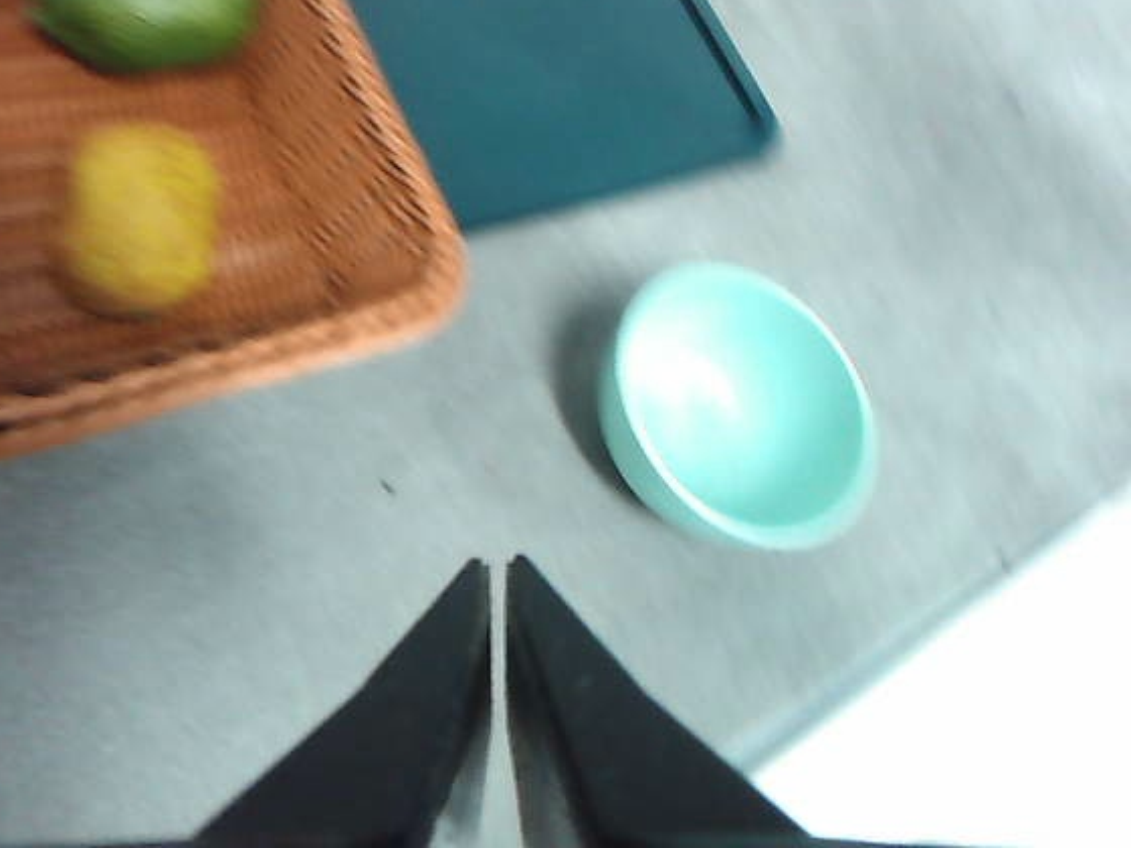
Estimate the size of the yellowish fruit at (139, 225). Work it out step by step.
Real size ≈ 6.5 cm
Opposite edges: (136, 308), (144, 121)
Size in the image = √((144 − 136)² + (308 − 121)²) = 187 px
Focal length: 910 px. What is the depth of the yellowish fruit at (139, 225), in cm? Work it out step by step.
Distance from the camera = focal length × real size ÷ size in the image = 910 × 6.5 ÷ 187 = 31.6 cm
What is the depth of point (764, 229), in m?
0.496
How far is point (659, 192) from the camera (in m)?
0.477
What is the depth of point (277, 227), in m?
0.375
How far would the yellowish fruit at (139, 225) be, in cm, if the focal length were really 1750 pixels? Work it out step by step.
Distance from the camera = focal length × real size ÷ size in the image = 1750 × 6.5 ÷ 187 = 60.8 cm
